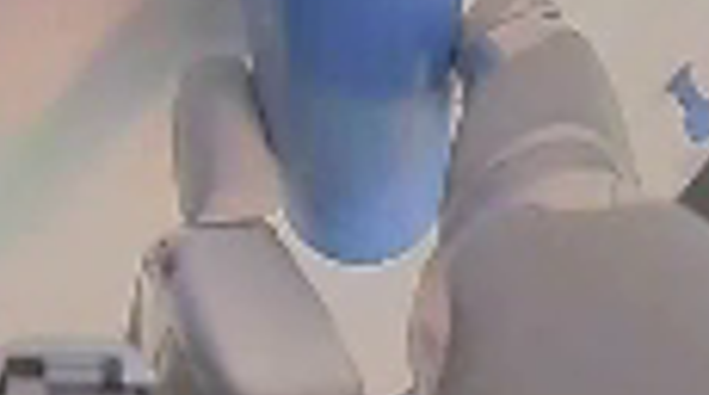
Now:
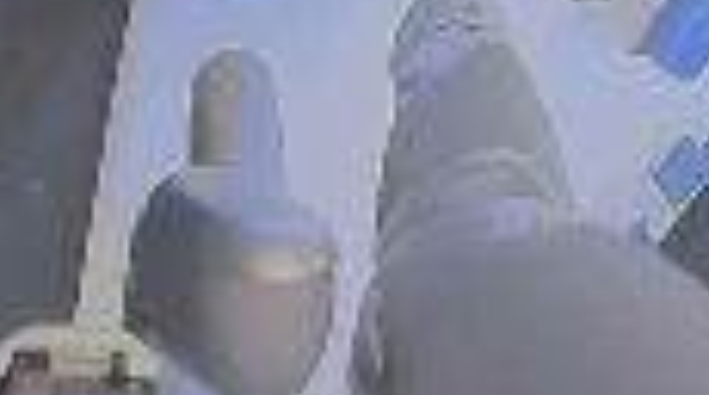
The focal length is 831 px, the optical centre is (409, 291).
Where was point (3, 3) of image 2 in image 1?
out of view
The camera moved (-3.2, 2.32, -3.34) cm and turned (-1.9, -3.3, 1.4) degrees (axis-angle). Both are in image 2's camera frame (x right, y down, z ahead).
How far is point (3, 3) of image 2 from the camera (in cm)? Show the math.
Match in image 1: out of view, so can't triangulate
Depth ~ 12.8 cm
